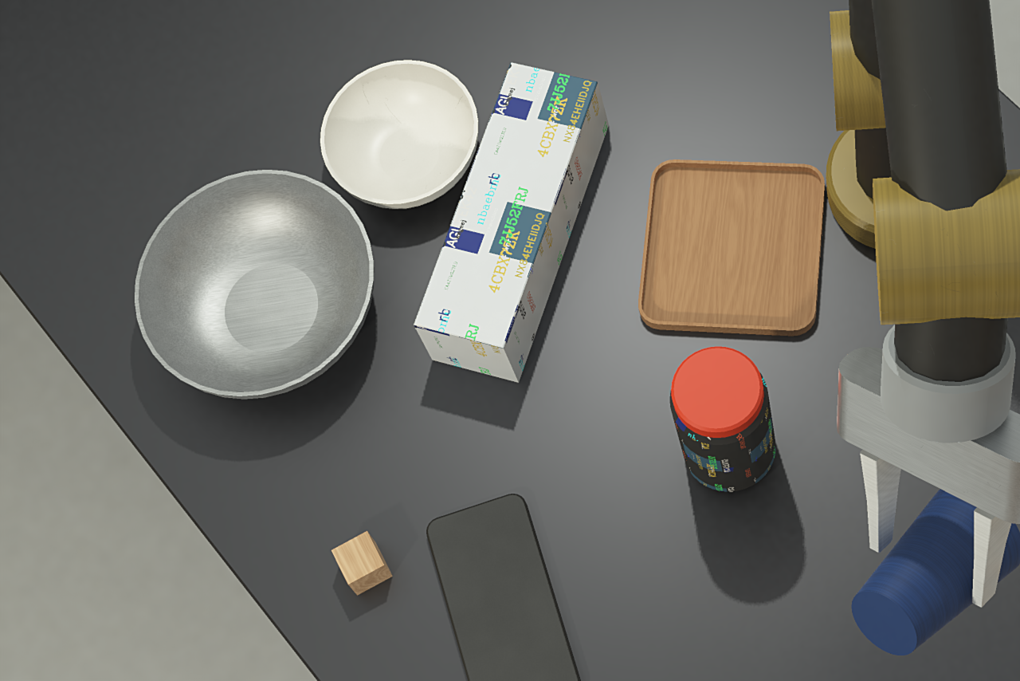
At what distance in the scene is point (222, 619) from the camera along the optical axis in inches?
94.91

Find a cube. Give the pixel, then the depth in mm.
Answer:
[362,563], 1566 mm

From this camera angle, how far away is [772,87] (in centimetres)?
168.6

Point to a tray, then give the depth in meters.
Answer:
(732,247), 1.639 meters

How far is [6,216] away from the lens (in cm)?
175.2

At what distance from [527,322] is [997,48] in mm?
1104

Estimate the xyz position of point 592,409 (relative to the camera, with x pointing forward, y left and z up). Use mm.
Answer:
(1612, -60, -50)

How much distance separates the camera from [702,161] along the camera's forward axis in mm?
1660

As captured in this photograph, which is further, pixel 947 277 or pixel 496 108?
pixel 496 108

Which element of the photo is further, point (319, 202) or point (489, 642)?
point (319, 202)

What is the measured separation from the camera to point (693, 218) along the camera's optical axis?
5.422ft

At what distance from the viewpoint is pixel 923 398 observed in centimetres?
121.7

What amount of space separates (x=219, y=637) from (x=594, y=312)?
3.012 feet

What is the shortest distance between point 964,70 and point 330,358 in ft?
1.980

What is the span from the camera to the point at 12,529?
98.05 inches

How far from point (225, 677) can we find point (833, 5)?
42.40 inches

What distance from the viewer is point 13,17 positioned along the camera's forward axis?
1822 mm

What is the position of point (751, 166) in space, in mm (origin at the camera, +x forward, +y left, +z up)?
(1654, -180, 130)

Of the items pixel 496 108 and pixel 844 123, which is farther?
pixel 496 108
